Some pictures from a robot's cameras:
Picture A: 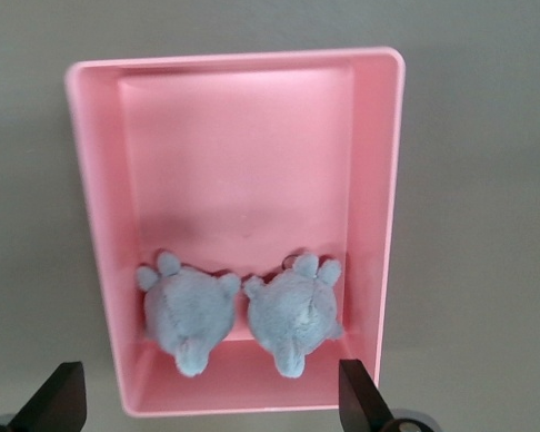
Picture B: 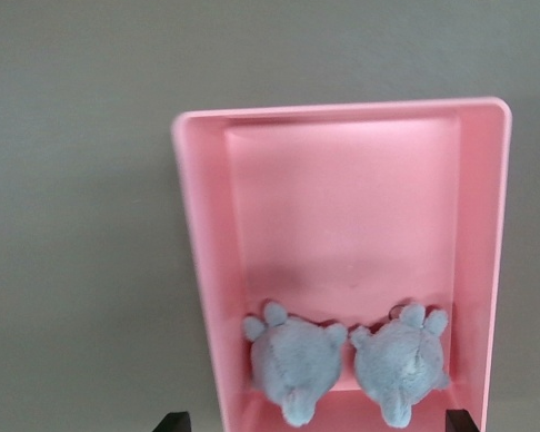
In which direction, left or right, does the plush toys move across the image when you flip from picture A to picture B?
right

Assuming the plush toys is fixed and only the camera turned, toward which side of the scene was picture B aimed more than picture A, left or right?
left

